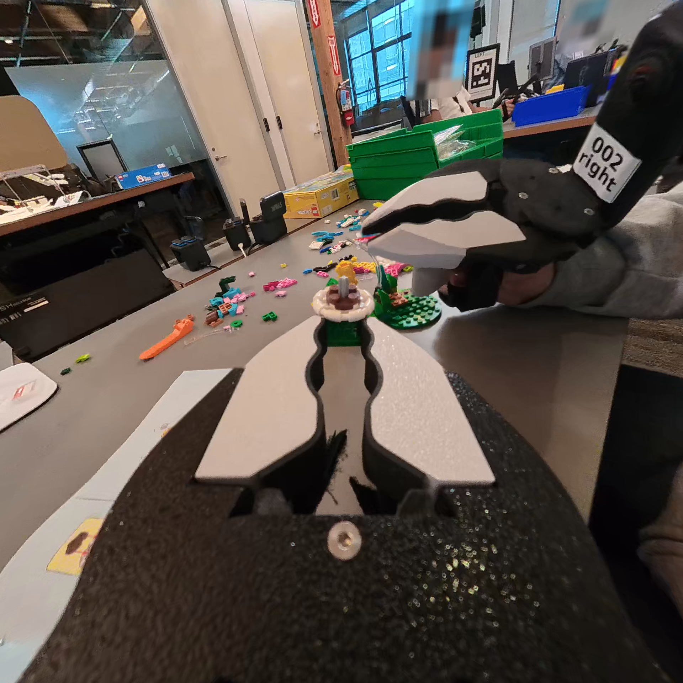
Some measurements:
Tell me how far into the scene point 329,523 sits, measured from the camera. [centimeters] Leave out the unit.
5.2
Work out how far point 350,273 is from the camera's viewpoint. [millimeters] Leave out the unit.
280
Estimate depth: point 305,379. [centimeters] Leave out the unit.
9.0
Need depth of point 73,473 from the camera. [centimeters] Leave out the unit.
22.0
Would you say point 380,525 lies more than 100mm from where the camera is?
No
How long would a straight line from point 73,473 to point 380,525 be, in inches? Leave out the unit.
11.0
